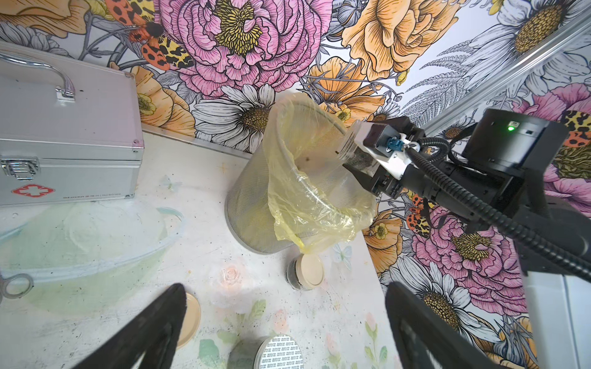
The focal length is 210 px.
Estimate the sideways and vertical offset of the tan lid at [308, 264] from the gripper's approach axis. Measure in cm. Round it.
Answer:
5 right, 31 down
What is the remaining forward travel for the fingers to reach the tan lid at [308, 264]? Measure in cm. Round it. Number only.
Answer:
29
